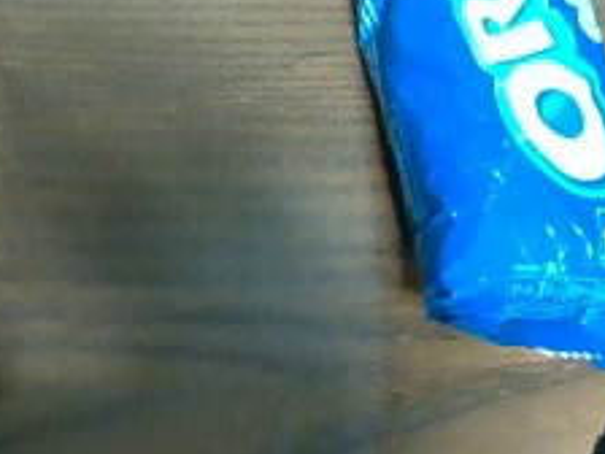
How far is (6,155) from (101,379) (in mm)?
55

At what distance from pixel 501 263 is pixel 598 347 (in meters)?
0.027

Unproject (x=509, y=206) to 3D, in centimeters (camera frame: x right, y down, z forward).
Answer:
(4.0, -0.4, 17.8)

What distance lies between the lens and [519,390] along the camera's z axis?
194mm

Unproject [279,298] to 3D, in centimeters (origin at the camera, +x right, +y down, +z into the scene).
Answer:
(-0.6, 1.5, 19.2)

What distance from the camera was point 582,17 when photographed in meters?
0.201

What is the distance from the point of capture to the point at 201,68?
0.210 metres

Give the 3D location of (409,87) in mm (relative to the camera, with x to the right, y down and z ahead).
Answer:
(23, -31, 197)

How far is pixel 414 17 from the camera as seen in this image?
0.664 ft

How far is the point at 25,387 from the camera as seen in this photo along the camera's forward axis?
0.175 m

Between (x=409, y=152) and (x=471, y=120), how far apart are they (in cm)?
1.5

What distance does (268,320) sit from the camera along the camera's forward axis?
0.190m

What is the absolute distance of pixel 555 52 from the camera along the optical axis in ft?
0.639

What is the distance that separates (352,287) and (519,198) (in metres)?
0.041

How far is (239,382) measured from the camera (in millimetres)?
184

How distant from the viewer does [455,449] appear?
0.187 m

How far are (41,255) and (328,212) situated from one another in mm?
64
